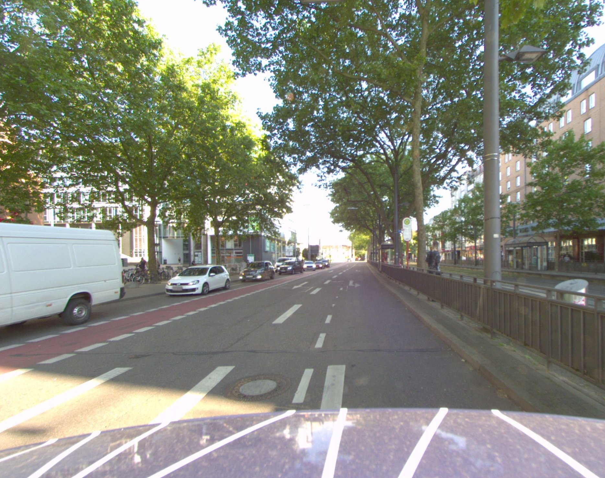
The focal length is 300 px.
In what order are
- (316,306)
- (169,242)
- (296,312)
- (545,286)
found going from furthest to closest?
(169,242), (545,286), (316,306), (296,312)

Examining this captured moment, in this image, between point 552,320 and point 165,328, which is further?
point 165,328

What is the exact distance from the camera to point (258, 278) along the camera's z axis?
76.3 feet

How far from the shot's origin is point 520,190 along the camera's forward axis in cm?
4813

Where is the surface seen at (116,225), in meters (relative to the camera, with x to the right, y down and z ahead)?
(-16.38, -1.03, 29.56)

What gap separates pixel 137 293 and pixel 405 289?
1355 centimetres

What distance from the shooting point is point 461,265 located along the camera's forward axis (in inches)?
1612

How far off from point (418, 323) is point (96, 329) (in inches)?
329

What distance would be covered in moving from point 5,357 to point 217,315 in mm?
4426

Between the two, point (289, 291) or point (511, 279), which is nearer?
point (289, 291)

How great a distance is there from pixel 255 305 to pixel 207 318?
7.73ft

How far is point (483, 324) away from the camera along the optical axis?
471cm

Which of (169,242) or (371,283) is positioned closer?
(371,283)

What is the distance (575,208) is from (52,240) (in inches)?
1196

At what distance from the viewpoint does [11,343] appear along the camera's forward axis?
7517 millimetres

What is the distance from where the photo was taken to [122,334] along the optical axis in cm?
771

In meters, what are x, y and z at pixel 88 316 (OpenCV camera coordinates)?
(-5.71, 2.15, 8.82)

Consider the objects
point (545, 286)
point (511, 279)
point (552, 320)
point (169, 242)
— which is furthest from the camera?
point (169, 242)

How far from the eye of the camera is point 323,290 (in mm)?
15625

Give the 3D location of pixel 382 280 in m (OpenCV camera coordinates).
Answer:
(5.37, 2.78, 18.83)

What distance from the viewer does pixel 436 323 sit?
6.27 metres

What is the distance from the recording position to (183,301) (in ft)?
44.6

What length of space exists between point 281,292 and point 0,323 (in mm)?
10116
